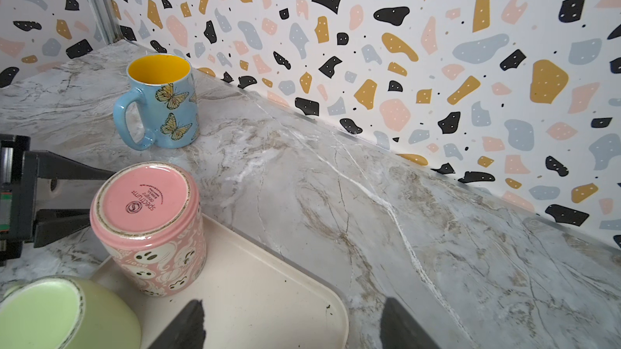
Prompt: If the camera faces along -z, as in OpenGL, which would have the smaller z coordinate, the pink ghost-print mug seen at (147, 215) or the blue butterfly mug seen at (164, 105)?
Response: the blue butterfly mug

Prompt: If a torch held at the camera lights two identical objects, which ends up lit more strongly, the blue butterfly mug seen at (164, 105) or the pink ghost-print mug seen at (147, 215)?
Response: the pink ghost-print mug

